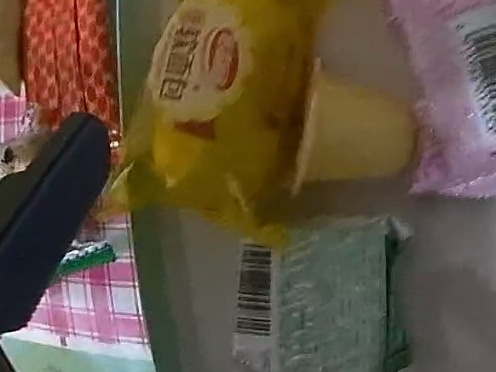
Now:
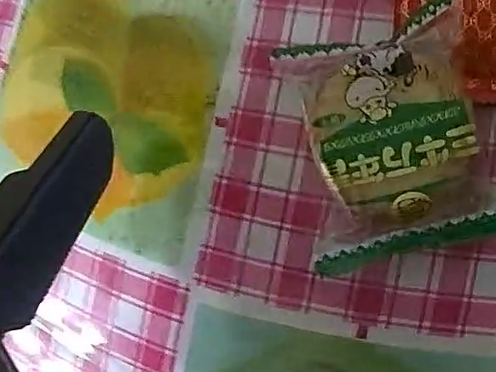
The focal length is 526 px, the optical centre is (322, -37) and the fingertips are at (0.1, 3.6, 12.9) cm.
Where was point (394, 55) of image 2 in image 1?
[4, 150]
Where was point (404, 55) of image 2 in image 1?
[8, 149]
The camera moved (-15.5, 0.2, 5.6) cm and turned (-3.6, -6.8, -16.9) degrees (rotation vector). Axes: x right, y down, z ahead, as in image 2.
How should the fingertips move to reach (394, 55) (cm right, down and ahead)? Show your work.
In image 1: (4, 150)
Lens distortion: too large to triangulate
Depth: about 15.4 cm
Right of the camera = (x - centre x) * depth / focal length = (394 - 322) * 15.4 / 526 = 2.1 cm
Down from the camera = (y - centre y) * depth / focal length = (55 - (-37)) * 15.4 / 526 = 2.7 cm
Offset = (right, down, depth) - fingertips = (2.1, 2.7, 15.4) - (0.1, 3.6, 12.9) = (2.0, -0.9, 2.5) cm
Between the fingers? no
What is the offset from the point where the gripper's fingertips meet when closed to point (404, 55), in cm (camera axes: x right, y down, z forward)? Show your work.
In image 1: (8, 149)
Lens distortion: too large to triangulate
Depth: about 15.3 cm
Right of the camera = (x - centre x) * depth / focal length = (404 - 322) * 15.3 / 526 = 2.4 cm
Down from the camera = (y - centre y) * depth / focal length = (55 - (-37)) * 15.3 / 526 = 2.7 cm
Offset = (right, down, depth) - fingertips = (2.4, 2.7, 15.3) - (0.1, 3.6, 12.9) = (2.3, -0.9, 2.4) cm
Between the fingers? no
